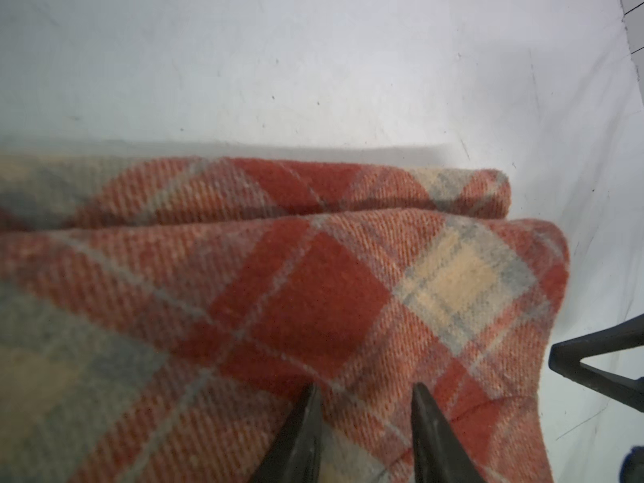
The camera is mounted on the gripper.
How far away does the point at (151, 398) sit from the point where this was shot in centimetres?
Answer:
7.5
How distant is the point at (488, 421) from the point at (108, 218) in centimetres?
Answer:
15.9
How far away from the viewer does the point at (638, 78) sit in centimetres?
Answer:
30.6
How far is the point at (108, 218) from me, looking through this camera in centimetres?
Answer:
7.7
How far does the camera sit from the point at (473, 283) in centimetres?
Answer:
10.8
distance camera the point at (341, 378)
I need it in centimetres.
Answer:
9.7
